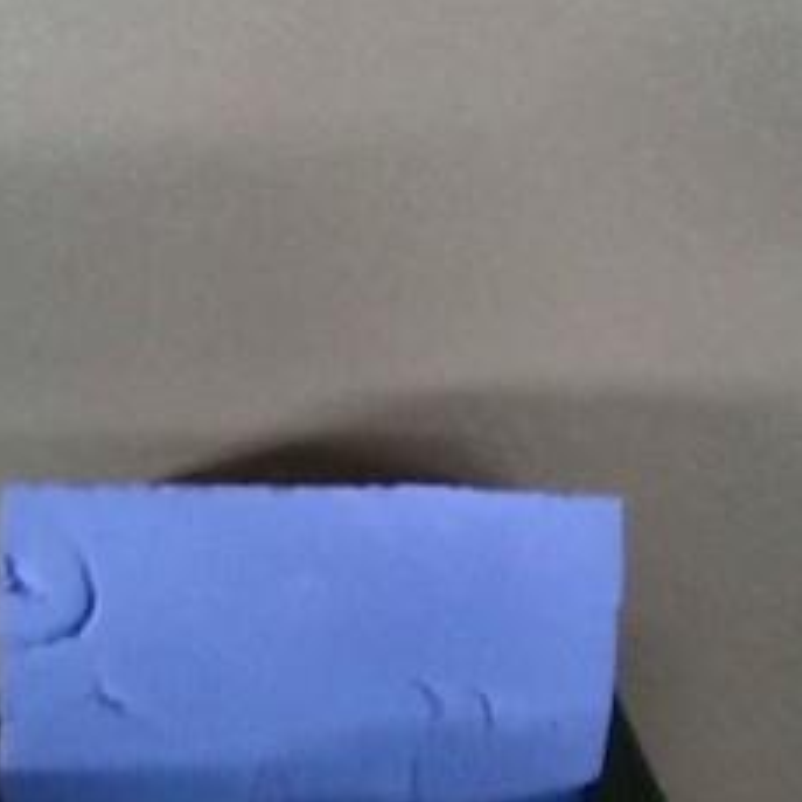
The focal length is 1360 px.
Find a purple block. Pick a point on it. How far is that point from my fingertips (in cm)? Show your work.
Where the fingertips would meet: at (314, 773), depth: about 16.4 cm
Purple block: at (306, 716), depth: about 12.5 cm
Ahead = object depth - fingertip depth = 12.5 - 16.4 = -3.9 cm
Right of the fingertips: about 0.2 cm
Down from the fingertips: about -2.0 cm
Straight-line distance = sqrt(ahead^2 + right^2 + down^2) = sqrt((-3.9)^2 + 0.2^2 + (-2.0)^2) = 4.4 cm
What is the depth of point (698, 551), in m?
0.18
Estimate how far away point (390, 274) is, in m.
0.17
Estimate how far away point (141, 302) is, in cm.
17.8
